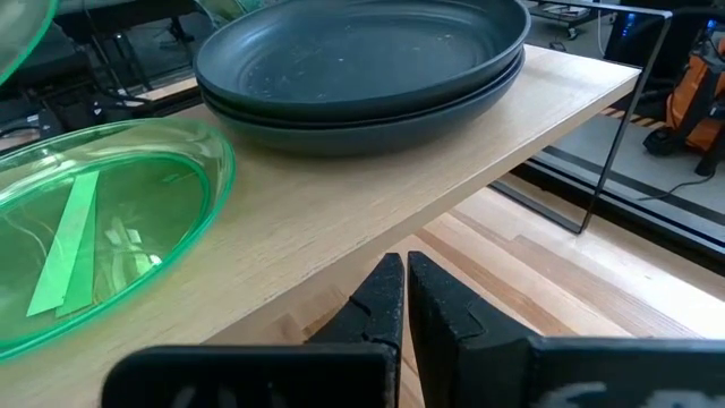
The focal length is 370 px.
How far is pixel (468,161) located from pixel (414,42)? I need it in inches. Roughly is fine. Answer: 5
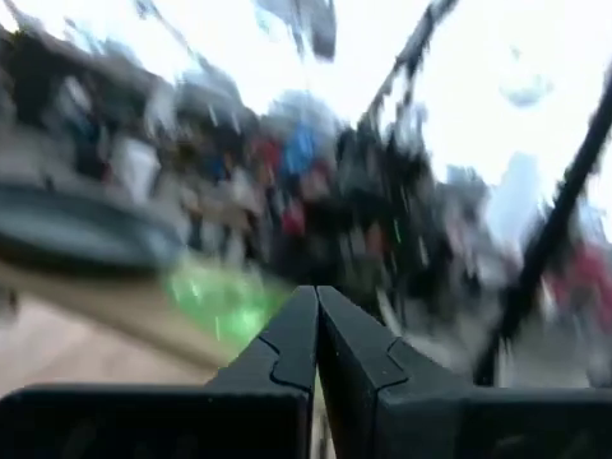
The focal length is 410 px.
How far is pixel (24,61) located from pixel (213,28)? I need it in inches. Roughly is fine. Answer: 71
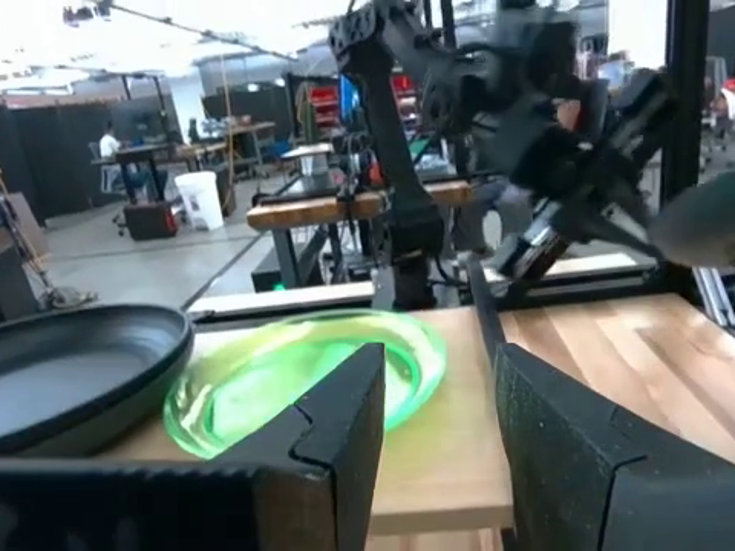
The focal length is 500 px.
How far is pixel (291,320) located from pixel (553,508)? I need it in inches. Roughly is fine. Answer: 13
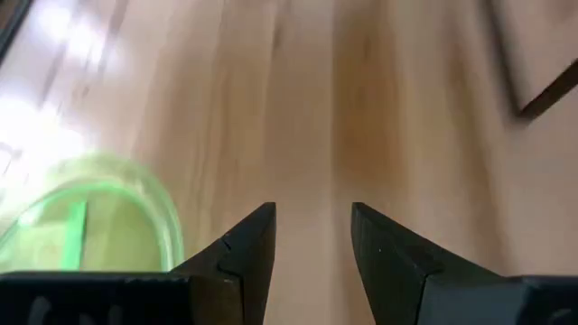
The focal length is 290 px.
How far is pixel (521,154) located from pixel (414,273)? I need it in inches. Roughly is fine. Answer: 6
